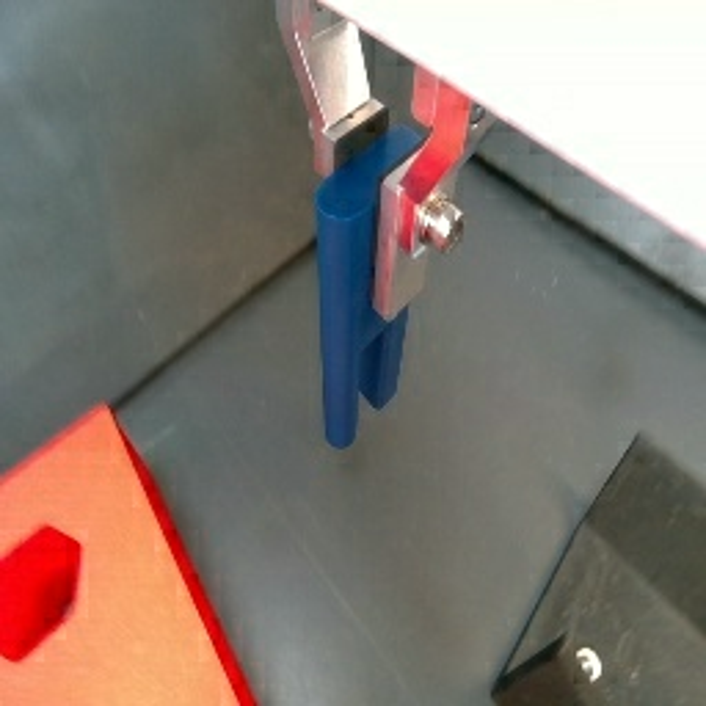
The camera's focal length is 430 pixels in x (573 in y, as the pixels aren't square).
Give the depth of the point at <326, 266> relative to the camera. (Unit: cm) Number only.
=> 13.6
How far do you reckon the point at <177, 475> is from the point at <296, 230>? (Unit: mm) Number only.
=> 140
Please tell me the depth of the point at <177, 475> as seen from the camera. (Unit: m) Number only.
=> 0.229
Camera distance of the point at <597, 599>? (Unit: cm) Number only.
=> 19.1
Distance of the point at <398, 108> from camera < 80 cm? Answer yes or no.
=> Yes.
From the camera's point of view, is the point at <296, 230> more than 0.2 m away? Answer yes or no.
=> Yes.
